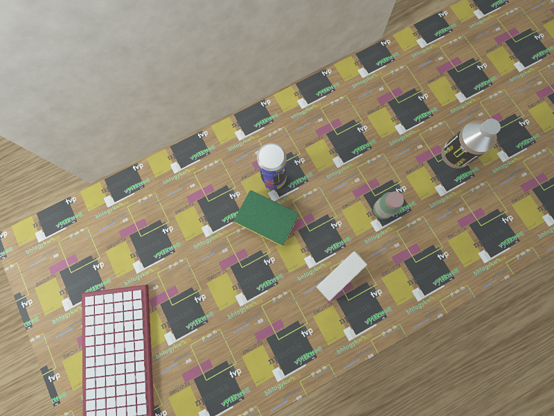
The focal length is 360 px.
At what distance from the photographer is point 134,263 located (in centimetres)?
74.6

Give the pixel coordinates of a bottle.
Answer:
[470, 143]

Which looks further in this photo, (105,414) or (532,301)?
(532,301)

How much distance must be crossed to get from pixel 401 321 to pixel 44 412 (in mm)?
1335

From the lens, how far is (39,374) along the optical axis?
52.46 inches

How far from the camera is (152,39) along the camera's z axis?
97.9cm

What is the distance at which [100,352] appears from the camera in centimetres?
69.5

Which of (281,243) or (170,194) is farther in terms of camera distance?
(170,194)

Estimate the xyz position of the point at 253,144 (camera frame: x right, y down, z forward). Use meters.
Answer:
(-0.052, -0.139, 0.796)

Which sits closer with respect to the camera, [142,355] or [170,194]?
[142,355]

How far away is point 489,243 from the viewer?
738 millimetres

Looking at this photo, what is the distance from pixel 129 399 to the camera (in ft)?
2.217

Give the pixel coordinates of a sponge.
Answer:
[266, 218]

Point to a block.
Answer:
(341,276)

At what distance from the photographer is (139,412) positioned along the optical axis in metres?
0.671

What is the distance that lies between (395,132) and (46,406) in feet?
4.901

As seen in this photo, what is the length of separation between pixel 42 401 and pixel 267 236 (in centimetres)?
120.1

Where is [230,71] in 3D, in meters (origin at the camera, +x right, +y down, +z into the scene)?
(-0.164, -0.479, 1.276)

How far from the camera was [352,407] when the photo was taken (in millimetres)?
1285

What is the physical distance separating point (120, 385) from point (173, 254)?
0.853ft
